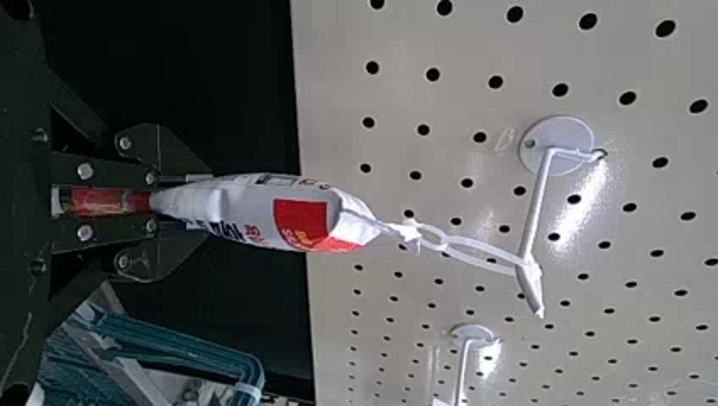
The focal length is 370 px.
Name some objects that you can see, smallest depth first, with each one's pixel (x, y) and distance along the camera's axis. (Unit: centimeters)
1. white metal hook: [556, 146]; 18.0 cm
2. white metal hook: [468, 335]; 29.0 cm

